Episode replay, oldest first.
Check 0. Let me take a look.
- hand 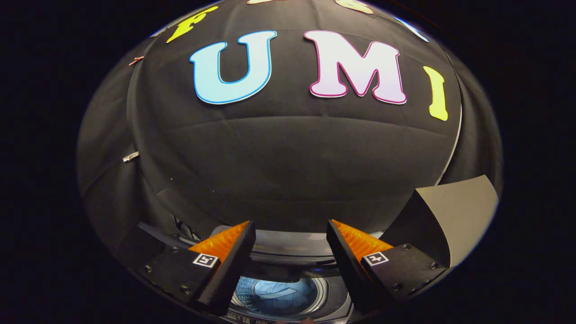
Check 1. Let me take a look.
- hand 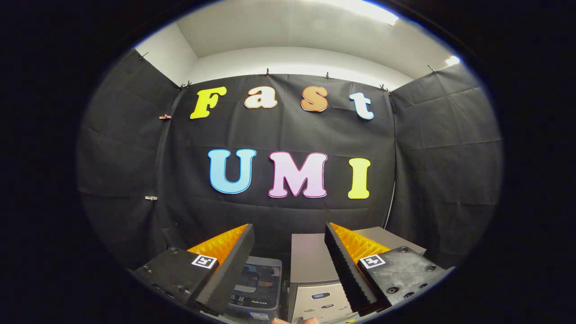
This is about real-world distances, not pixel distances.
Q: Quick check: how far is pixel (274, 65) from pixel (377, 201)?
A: Looks like 148.4 centimeters.
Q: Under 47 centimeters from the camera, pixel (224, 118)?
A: no
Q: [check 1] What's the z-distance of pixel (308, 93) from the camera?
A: Around 93.2 centimeters.
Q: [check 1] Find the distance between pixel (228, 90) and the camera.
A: It's roughly 92.2 centimeters from the lens.
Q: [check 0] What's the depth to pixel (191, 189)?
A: About 57.9 centimeters.
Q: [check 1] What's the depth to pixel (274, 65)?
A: Depth: 97.5 centimeters.
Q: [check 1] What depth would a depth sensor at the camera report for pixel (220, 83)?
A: 92.9 centimeters or so.
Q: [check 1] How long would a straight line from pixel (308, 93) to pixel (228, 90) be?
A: It comes to 62.5 centimeters.
